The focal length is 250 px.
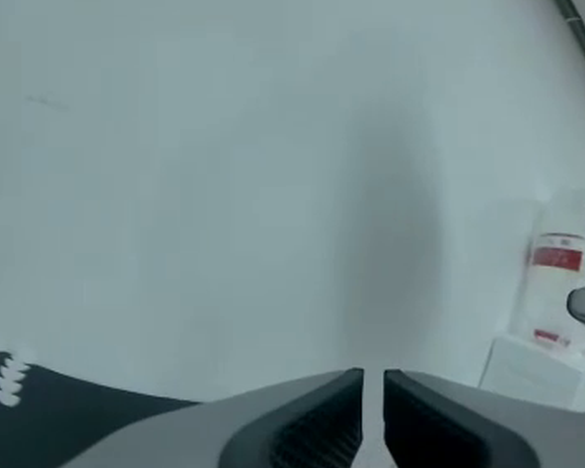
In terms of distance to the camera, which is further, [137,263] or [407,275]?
[407,275]

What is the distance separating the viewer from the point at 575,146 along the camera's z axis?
65.1cm

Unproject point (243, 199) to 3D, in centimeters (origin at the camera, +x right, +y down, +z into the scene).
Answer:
(-7.1, -5.0, 37.1)

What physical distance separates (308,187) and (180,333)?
0.288 meters

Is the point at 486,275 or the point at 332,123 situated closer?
the point at 332,123

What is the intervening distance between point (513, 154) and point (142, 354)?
950mm

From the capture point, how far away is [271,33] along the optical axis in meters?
0.364

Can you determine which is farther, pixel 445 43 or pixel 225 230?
pixel 445 43

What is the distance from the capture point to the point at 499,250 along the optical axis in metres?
0.513

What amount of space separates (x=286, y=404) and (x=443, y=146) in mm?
554

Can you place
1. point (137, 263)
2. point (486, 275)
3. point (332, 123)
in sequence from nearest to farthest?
point (137, 263)
point (332, 123)
point (486, 275)

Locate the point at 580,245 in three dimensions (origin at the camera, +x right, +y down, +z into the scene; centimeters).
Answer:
(73.2, 1.3, 36.9)

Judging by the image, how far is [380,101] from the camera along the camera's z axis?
415 mm

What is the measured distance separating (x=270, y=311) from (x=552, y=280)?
2.371ft

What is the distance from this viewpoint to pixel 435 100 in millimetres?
444

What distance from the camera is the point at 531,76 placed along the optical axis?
0.543m

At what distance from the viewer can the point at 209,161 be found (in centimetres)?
35.8

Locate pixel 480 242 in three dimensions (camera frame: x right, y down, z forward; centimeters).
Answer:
(44.9, 1.3, 49.0)

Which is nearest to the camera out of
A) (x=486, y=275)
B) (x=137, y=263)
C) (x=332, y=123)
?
(x=137, y=263)

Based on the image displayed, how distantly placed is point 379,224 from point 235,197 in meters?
0.243

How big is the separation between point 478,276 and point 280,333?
0.494m

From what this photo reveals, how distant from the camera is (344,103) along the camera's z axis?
0.400 meters

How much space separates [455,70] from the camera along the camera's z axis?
1.495 feet
